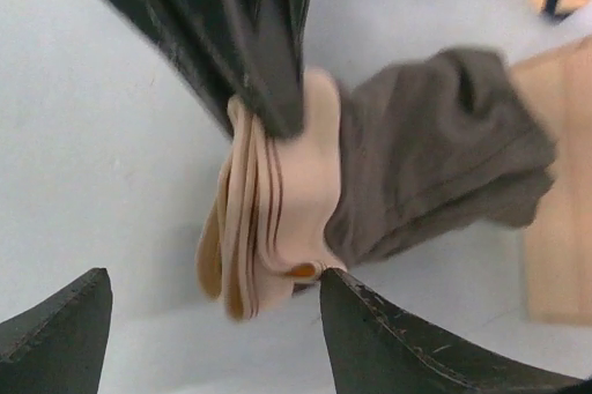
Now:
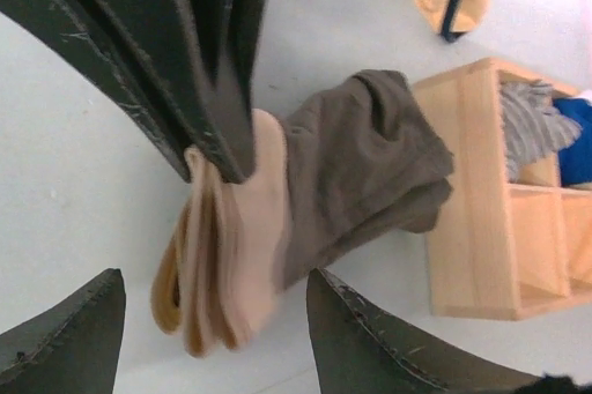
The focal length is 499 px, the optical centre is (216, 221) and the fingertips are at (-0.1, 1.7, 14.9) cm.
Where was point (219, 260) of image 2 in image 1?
[258, 223]
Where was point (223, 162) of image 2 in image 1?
[264, 112]
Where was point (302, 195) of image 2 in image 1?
[367, 168]
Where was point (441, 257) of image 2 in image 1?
[538, 256]
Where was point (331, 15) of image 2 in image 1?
out of view
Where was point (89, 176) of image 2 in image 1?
[153, 146]
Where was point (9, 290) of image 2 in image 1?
[70, 255]
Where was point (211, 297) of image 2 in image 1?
[251, 262]
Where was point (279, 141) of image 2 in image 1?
[334, 102]
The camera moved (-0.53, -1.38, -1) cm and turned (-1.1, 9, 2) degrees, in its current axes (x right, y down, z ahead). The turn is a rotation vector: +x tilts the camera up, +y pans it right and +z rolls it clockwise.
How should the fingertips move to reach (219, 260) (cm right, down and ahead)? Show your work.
Same point in image 1: (258, 223)
Lens distortion: small
With the camera's turn undone = (258, 223) rotated by (1.1, -9, -2) degrees = (179, 213)
Parallax in y = 213 - 260 = -47 px
Pixels from centre = 213 - 221 = -8 px
Depth = (focal length * move down - pixels from centre * move ahead) / parallax = (499 * (-1.38) - (-8) * (-1)) / (-47) = (-688.62 - 8) / (-47) = -696.62 / (-47) = 14.8 cm
Right of the camera = (x - centre x) * depth / focal length = (219 - 216) * 14.8 / 499 = 0.1 cm
Down from the camera = (y - centre y) * depth / focal length = (260 - 221) * 14.8 / 499 = 1.2 cm
From the fingertips = (right, down, depth) - fingertips = (0.1, 1.2, 14.8) - (-0.1, 1.7, 14.9) = (0.2, -0.5, -0.1) cm
Is that point where the fingertips would close? yes
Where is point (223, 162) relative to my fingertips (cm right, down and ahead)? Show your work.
Same point in image 1: (264, 112)
Lens distortion: small
With the camera's turn undone = (264, 112) rotated by (1.1, -9, -2) degrees = (181, 102)
Parallax in y = 102 - 162 = -60 px
Pixels from centre = 102 - 221 = -119 px
Depth = (focal length * move down - pixels from centre * move ahead) / parallax = (499 * (-1.38) - (-119) * (-1)) / (-60) = (-688.62 - 119) / (-60) = -807.62 / (-60) = 13.5 cm
Right of the camera = (x - centre x) * depth / focal length = (223 - 216) * 13.5 / 499 = 0.2 cm
Down from the camera = (y - centre y) * depth / focal length = (162 - 221) * 13.5 / 499 = -1.6 cm
From the fingertips = (right, down, depth) - fingertips = (0.2, -1.6, 13.5) - (-0.1, 1.7, 14.9) = (0.3, -3.3, -1.4) cm
Is that point where the fingertips would close? no
